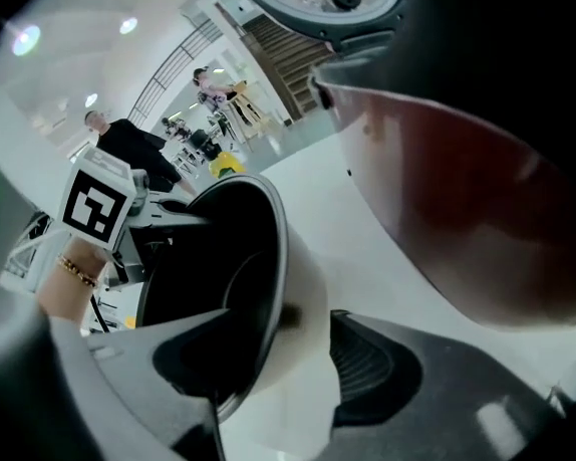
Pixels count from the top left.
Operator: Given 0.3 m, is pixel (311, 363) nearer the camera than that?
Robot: yes
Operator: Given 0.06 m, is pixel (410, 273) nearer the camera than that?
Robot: no
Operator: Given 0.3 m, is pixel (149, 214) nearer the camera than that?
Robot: yes
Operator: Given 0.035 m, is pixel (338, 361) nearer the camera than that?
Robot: no
